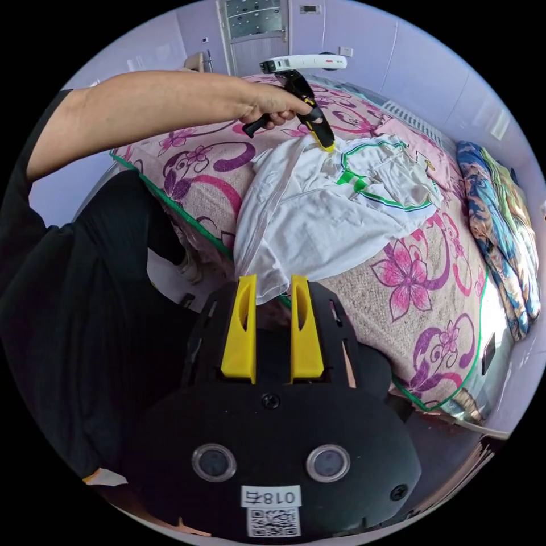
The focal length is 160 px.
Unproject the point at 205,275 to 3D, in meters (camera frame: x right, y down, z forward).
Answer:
(-0.393, -0.015, 0.867)

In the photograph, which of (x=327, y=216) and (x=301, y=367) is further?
(x=327, y=216)

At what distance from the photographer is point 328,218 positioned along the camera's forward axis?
0.239 metres

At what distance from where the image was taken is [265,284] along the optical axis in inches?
9.17

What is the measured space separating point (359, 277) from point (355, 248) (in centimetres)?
4.5

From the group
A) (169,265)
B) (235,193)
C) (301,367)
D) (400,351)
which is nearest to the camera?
(301,367)

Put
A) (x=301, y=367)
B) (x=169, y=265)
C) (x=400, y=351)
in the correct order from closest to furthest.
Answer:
(x=301, y=367) < (x=400, y=351) < (x=169, y=265)

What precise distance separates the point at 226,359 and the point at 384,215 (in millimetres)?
294

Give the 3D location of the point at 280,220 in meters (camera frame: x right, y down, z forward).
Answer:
(0.009, -0.093, 0.249)

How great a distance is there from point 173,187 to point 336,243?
1.243 ft

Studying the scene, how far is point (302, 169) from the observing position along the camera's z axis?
0.877 feet

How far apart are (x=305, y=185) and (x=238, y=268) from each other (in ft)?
0.619

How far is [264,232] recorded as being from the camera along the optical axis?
0.248 meters

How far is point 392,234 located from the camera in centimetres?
21.7

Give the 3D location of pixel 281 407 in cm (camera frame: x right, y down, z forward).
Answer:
(0.2, 4.2, 4.2)

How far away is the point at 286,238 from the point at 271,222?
0.038 metres

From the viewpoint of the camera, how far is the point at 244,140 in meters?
0.296

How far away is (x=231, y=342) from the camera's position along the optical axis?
0.229 feet

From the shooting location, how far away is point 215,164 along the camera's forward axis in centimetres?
27.7

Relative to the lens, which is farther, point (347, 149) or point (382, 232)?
point (347, 149)

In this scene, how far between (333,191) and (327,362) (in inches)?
11.21

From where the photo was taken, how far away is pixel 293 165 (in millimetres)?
261

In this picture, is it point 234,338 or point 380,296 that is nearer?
point 234,338
